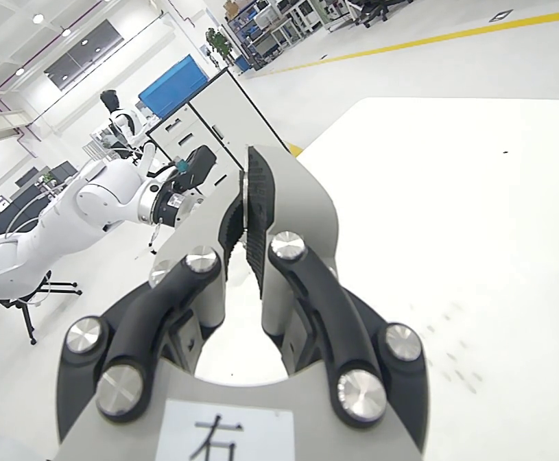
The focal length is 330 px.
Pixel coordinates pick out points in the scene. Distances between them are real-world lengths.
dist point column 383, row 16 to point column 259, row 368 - 522cm.
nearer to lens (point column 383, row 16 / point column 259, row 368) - Point column 259, row 368.
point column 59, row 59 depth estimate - 534cm.
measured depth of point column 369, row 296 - 39cm.
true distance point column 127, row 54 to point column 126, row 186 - 665cm.
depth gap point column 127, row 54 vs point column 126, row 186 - 510cm.
